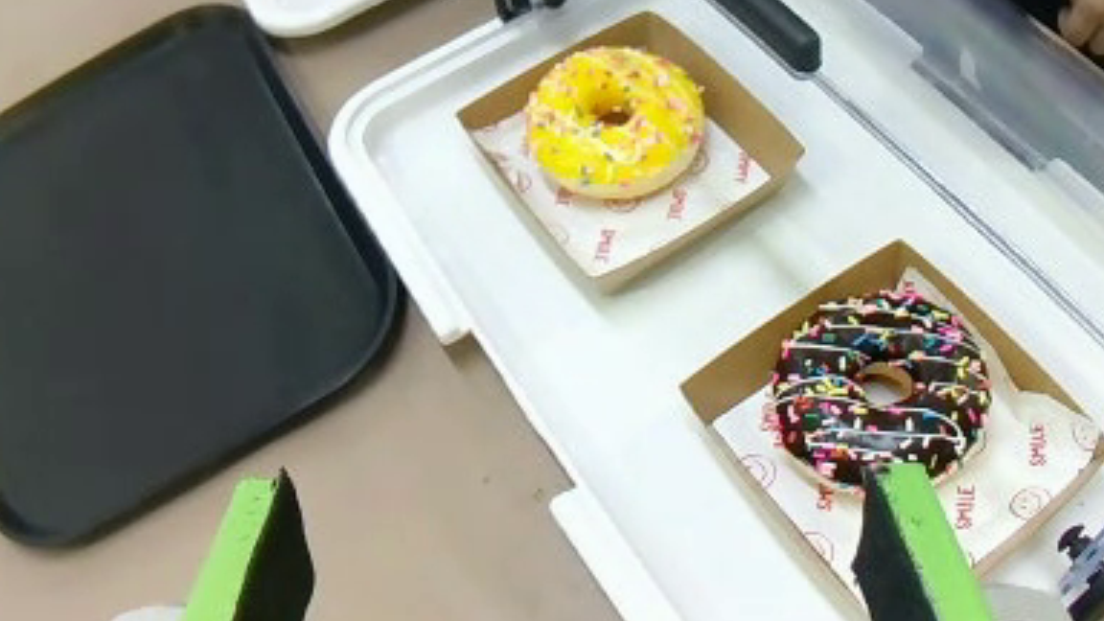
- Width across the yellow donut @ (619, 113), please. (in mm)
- 92 mm
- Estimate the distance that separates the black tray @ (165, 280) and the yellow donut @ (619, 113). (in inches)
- 10.8 in
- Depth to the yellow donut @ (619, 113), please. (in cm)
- 55.2 cm
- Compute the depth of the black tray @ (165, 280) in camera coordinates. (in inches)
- 21.4 in
